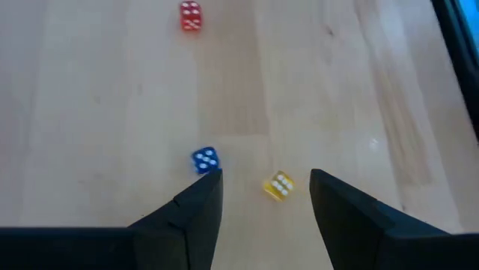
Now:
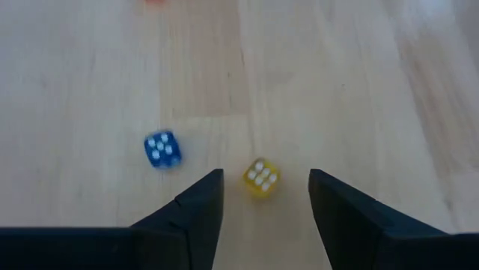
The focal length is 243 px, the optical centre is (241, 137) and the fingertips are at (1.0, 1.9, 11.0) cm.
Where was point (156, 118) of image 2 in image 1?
[195, 135]
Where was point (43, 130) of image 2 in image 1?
[101, 141]
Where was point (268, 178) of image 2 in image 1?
[286, 186]
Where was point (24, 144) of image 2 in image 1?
[86, 152]
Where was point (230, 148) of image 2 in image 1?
[254, 161]
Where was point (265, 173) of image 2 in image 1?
[284, 182]
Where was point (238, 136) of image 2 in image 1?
[260, 152]
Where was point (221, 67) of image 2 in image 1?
[246, 96]
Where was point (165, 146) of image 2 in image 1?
[211, 159]
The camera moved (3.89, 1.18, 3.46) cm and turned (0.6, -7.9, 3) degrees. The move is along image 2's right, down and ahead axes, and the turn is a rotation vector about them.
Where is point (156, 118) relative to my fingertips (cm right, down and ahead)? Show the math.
Same point in image 1: (195, 135)
Lens distortion: small
Corrected for the turn = (195, 135) rotated by (-0.6, 7.9, -3) degrees = (229, 139)
Disparity in x = 229 - 156 = 73 px
Pixels from centre = 229 - 241 = -12 px
Depth = (focal length × move right - pixels from centre × move ahead) / disparity = (243 × 3.89 - (-12) × 3.46) / 73 = (945.27 - (-41.52)) / 73 = 986.79 / 73 = 13.5 cm
Right of the camera = (x - centre x) × depth / focal length = (156 - 241) × 13.5 / 243 = -4.7 cm
Down from the camera = (y - centre y) × depth / focal length = (118 - 137) × 13.5 / 243 = -1.1 cm
Offset = (right, down, depth) - fingertips = (-4.7, -1.1, 13.5) - (1.0, 1.9, 11.0) = (-5.7, -3.0, 2.5) cm
Between the fingers? no
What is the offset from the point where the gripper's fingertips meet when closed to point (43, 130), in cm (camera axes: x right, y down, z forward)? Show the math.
Same point in image 1: (101, 141)
Lens distortion: small
Corrected for the turn = (101, 141) rotated by (-0.6, 7.9, -3) degrees = (143, 149)
Disparity in x = 143 - 43 = 100 px
Pixels from centre = 143 - 241 = -98 px
Depth = (focal length × move right - pixels from centre × move ahead) / disparity = (243 × 3.89 - (-98) × 3.46) / 100 = (945.27 - (-339.08)) / 100 = 1284.35 / 100 = 12.8 cm
Right of the camera ≈ -10.6 cm
Down from the camera ≈ -0.4 cm
Offset = (right, down, depth) - fingertips = (-10.6, -0.4, 12.8) - (1.0, 1.9, 11.0) = (-11.6, -2.3, 1.8) cm
Between the fingers? no
